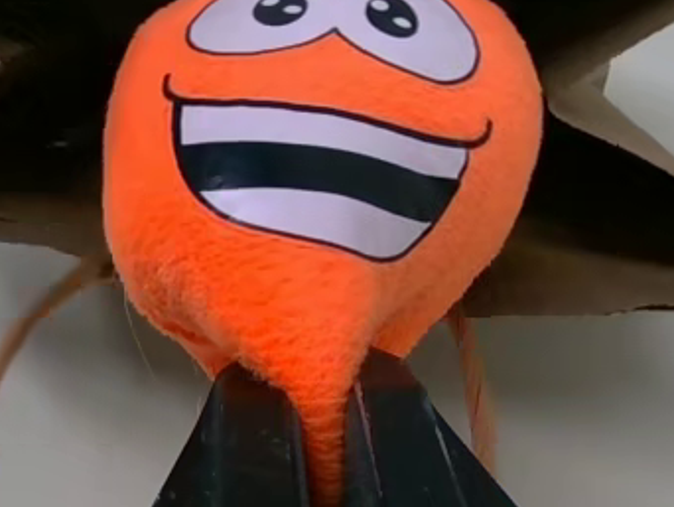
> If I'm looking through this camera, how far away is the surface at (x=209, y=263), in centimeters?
9.0
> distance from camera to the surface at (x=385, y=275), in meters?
0.094
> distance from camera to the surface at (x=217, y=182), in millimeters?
95
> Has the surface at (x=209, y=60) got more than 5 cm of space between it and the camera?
Yep
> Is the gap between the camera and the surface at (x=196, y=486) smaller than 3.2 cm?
Nope
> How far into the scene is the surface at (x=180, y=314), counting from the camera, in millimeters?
94
